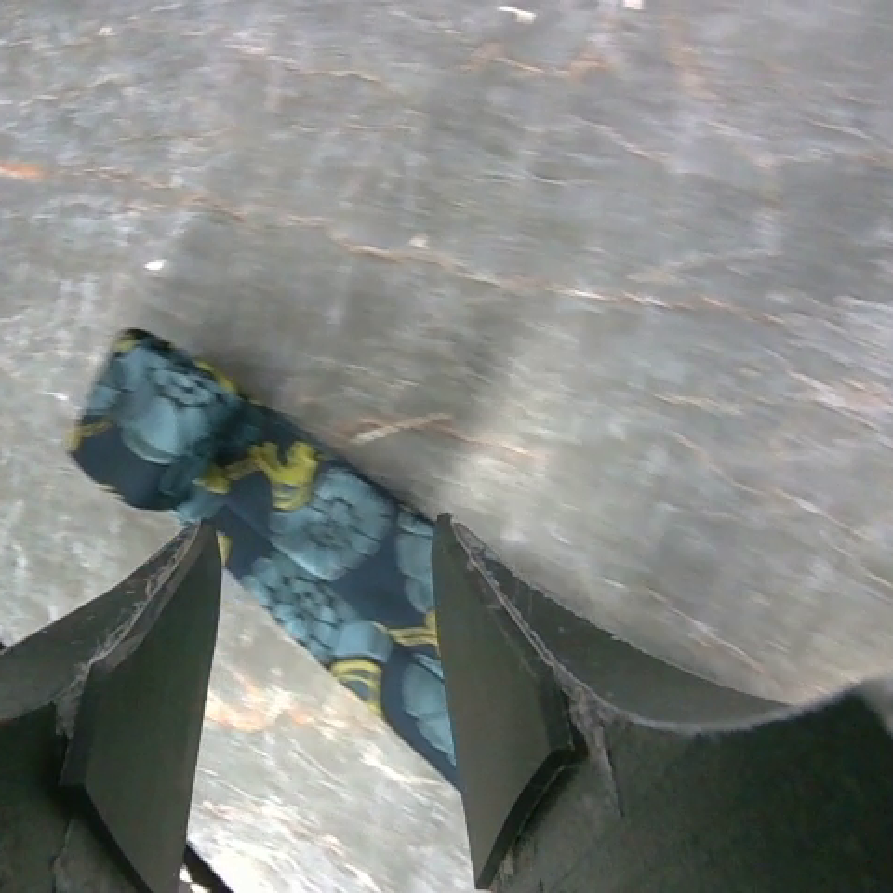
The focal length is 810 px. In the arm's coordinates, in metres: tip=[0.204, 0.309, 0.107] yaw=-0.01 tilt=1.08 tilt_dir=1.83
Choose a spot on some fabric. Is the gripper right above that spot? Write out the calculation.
Fabric: pixel (196, 454)
Going straight down, the gripper lands at: (477, 546)
Offset right in the image ≈ -0.074 m
Offset up in the image ≈ 0.027 m
Image right, in the arm's axes = (cos(yaw), sin(yaw)) = (cos(-0.01), sin(-0.01)) = (1.000, -0.010)
Image up, in the arm's axes = (-sin(yaw), cos(yaw)) = (0.010, 1.000)
Move = offset right × image right + offset up × image up = -0.074 × (1.000, -0.010) + 0.027 × (0.010, 1.000) = (-0.074, 0.028) m
Goal = tip + move = (0.204, 0.309) + (-0.074, 0.028) = (0.130, 0.337) m
Length of the move = √((-0.074)² + 0.028²) = 0.079 m
Lined up (within 0.02 m)? 0.079 ≥ 0.02, so no
